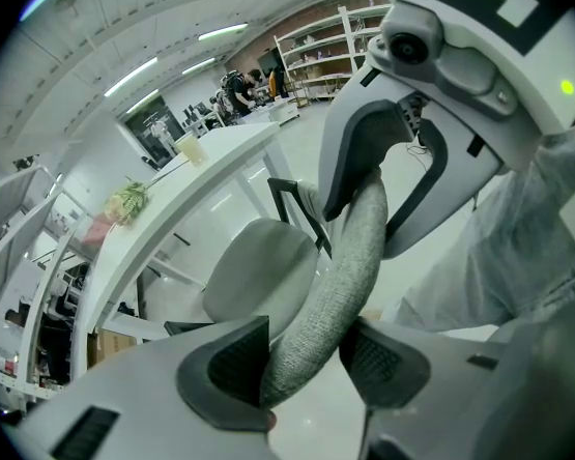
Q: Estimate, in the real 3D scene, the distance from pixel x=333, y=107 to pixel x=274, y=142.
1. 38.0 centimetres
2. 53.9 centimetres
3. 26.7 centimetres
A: 1. 38.0 centimetres
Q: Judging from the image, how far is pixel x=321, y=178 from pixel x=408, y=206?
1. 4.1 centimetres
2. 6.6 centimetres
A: 2. 6.6 centimetres
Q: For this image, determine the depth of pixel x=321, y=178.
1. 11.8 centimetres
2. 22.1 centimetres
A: 1. 11.8 centimetres
